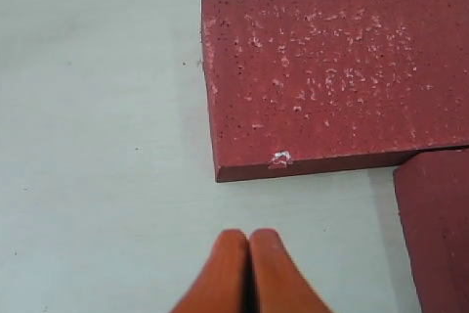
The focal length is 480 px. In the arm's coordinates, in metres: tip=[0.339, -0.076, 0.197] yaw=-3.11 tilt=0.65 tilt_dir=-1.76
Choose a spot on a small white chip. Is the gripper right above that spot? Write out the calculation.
Small white chip: at (280, 158)
Going straight down, the gripper lands at: (194, 271)
Gap right in the picture ≈ 0.048 m
Gap up in the picture ≈ 0.068 m
Picture right, in the arm's axes = (cos(yaw), sin(yaw)) = (cos(-3.11), sin(-3.11)) = (-1.000, -0.032)
Picture up, in the arm's axes = (-sin(yaw), cos(yaw)) = (0.032, -1.000)
Move = gap right * picture right + gap up * picture up = 0.048 * (-1.000, -0.032) + 0.068 * (0.032, -1.000) = (-0.046, -0.070) m
Target = tip + move = (0.339, -0.076) + (-0.046, -0.070) = (0.293, -0.146) m
Length of the move = sqrt((-0.046)^2 + (-0.070)^2) = 0.084 m
Lined up (within 0.02 m)? 0.084 >= 0.02, so no
